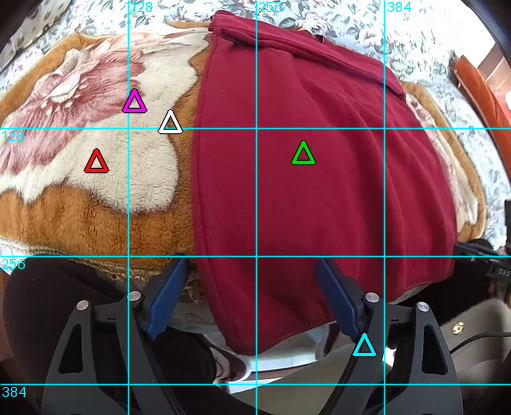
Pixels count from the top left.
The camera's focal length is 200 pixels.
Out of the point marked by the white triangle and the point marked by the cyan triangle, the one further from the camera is the point marked by the white triangle.
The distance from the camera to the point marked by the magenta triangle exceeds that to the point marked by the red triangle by 2.8 cm.
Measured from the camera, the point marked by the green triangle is 13.5 cm away.
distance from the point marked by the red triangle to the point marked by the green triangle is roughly 15.1 cm
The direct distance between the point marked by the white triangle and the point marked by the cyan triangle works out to 17.1 cm.
